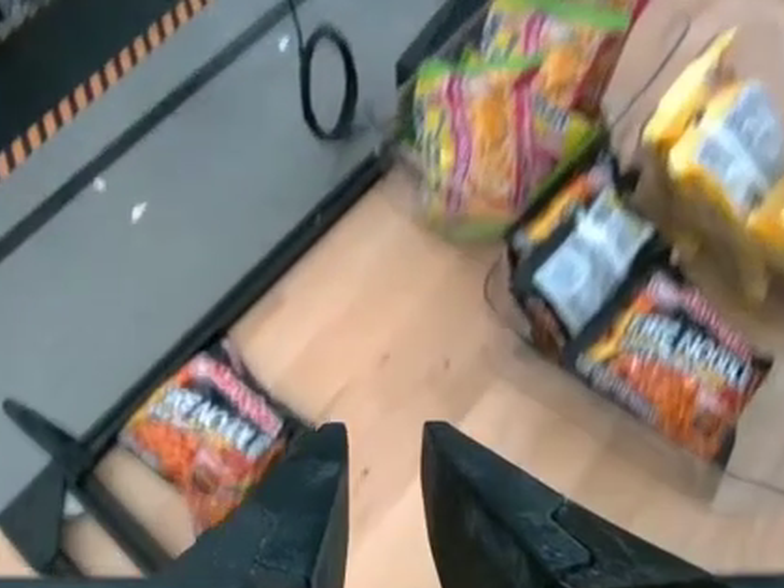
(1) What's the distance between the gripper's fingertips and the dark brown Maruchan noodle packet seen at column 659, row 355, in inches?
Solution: 14.9
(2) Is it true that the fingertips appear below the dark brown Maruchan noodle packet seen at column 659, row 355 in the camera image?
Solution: yes
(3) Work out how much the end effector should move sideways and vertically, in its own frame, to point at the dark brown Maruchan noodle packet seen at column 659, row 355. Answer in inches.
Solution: right: 8.5, down: 3.8
